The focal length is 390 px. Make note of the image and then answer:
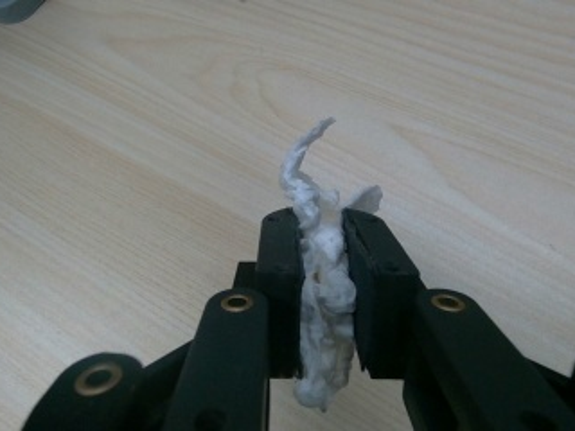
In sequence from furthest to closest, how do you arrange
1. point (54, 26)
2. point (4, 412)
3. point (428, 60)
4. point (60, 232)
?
1. point (54, 26)
2. point (428, 60)
3. point (60, 232)
4. point (4, 412)

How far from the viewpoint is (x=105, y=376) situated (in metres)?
0.058

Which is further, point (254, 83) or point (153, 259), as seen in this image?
point (254, 83)

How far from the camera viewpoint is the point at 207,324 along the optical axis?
0.065 metres

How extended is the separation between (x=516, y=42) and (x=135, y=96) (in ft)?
0.621

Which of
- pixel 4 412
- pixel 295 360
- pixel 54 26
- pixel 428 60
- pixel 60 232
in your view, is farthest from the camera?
pixel 54 26

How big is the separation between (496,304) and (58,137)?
0.203 metres

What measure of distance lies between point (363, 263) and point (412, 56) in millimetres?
147

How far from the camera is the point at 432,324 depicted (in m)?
0.065

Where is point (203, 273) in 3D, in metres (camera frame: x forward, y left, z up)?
(0.154, 0.033, -0.023)

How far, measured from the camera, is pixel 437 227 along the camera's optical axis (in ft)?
0.512

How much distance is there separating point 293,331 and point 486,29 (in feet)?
0.630

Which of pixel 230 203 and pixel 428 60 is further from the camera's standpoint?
pixel 428 60

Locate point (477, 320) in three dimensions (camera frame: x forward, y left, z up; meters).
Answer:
(0.066, -0.032, -0.018)

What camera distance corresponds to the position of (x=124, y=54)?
0.203m

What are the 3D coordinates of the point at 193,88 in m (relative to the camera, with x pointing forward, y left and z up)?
(0.191, 0.046, 0.062)

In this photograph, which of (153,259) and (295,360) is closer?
(295,360)

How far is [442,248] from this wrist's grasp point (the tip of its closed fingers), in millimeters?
66

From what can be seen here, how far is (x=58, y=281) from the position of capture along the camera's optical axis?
15.6cm

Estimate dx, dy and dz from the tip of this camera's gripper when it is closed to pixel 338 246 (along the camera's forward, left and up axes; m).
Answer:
(-0.018, -0.004, -0.001)

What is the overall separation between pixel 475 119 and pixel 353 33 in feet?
0.247

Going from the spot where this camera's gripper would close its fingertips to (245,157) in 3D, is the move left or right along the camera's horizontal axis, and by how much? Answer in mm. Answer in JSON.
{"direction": "left", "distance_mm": 27}

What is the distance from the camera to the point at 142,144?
0.591 ft

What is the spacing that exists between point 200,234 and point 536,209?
136 millimetres

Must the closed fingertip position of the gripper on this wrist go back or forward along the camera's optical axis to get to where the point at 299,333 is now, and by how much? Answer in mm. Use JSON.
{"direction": "back", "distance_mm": 31}

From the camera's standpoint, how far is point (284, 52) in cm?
19.6

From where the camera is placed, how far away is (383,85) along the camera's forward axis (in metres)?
0.185
